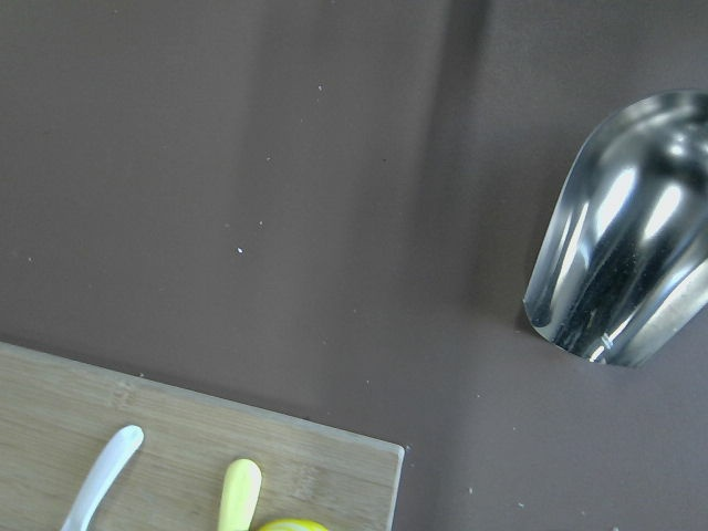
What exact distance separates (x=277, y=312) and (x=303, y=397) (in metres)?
0.06

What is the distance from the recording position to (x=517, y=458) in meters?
0.30

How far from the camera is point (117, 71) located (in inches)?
14.51

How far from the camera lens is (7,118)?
15.25 inches

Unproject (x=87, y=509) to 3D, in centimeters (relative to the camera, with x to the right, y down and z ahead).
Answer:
(-17.0, 15.6, 32.3)

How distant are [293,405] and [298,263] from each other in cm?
9.1

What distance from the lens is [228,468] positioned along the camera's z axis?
0.31 meters

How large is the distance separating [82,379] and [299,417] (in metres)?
0.15

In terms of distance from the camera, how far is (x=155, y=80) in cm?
36.1

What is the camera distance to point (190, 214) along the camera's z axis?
0.35 meters

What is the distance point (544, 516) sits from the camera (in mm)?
293

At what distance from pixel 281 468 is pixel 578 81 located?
0.955 ft

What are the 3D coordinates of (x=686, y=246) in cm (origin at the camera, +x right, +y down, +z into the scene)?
(16.8, -0.9, 25.9)

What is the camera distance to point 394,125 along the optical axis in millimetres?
323

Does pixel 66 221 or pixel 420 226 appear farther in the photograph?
pixel 66 221

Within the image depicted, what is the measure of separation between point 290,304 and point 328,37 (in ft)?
0.58

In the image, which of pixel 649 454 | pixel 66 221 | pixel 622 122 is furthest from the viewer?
pixel 66 221

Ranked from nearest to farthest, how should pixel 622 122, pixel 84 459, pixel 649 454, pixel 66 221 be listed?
pixel 622 122 → pixel 649 454 → pixel 84 459 → pixel 66 221

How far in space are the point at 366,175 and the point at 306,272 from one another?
0.240ft

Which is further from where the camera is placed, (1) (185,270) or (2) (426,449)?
(1) (185,270)

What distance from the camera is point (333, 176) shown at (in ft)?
1.08

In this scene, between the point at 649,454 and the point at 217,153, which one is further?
the point at 217,153

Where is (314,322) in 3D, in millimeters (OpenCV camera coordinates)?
(-26, 38, 328)
